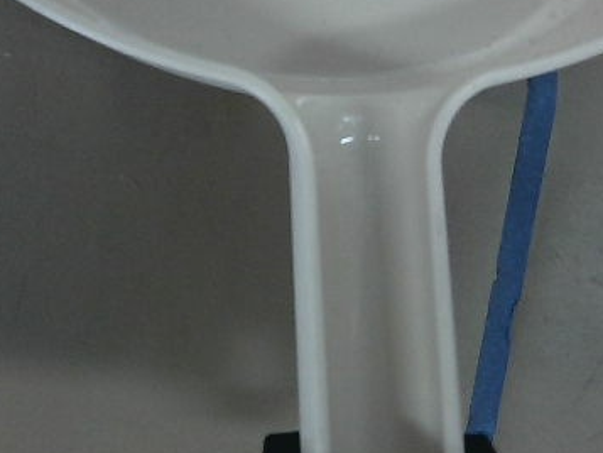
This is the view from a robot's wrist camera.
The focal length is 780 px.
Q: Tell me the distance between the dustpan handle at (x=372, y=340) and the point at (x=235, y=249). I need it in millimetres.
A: 104 mm
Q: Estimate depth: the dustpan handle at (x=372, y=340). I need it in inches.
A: 5.9 in
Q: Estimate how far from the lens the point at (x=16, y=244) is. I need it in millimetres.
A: 241 mm
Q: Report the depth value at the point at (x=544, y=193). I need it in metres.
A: 0.252 m
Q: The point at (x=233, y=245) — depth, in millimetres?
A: 246 mm
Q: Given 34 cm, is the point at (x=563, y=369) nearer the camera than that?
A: yes
